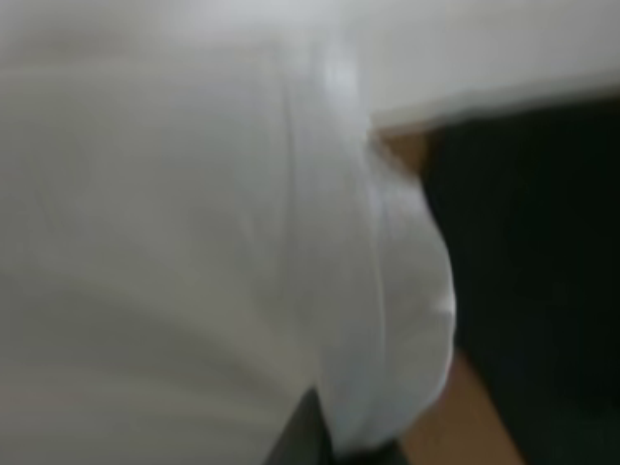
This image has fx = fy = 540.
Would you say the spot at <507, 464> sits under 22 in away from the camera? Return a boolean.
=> true
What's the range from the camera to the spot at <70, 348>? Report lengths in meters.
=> It's about 0.385 m away.
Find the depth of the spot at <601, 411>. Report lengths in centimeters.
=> Roughly 40.2 cm.
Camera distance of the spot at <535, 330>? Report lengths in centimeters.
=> The camera is 43.4 cm from the spot at <535, 330>.
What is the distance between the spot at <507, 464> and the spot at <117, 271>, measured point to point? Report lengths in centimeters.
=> I'd say 32.9 cm.
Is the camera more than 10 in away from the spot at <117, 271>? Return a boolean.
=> true
